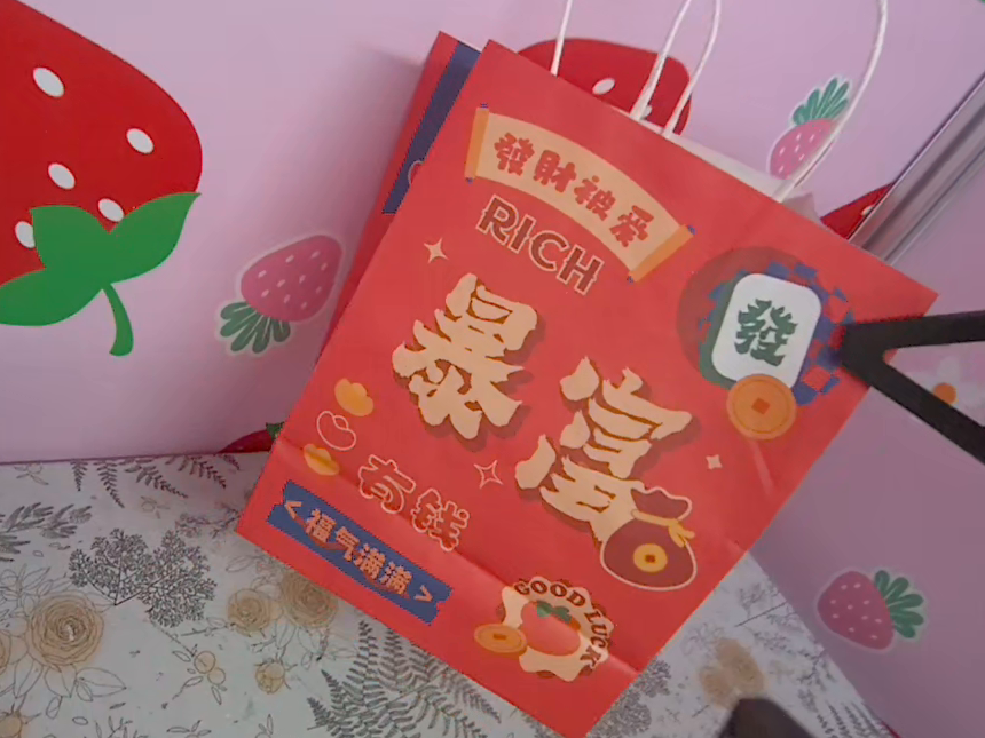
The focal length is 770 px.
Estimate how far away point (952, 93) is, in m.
0.634
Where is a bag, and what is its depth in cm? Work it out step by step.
Position in the image: (573, 407)
Opposite edges: (415, 642), (717, 159)
Span in the image = √((717 - 415)² + (642 - 159)²) = 570 px
Actual span ≈ 27.8 cm
Depth = focal length × actual span / span in the image = 770 × 27.8 / 570 = 37.6 cm
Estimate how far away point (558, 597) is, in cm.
39.0
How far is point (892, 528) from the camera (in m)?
0.692
